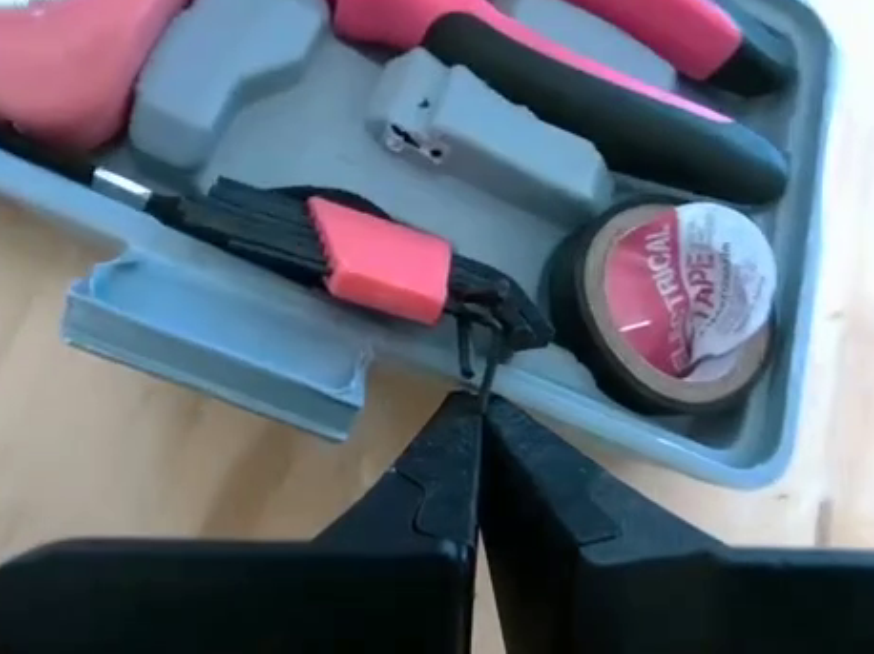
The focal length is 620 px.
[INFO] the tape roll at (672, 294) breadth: 4.1 centimetres.
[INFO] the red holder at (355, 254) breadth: 1.9 centimetres.
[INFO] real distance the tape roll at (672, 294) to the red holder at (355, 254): 6.3 centimetres.
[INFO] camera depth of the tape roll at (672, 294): 11.6 centimetres.
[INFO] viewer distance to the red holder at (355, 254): 9.2 centimetres.
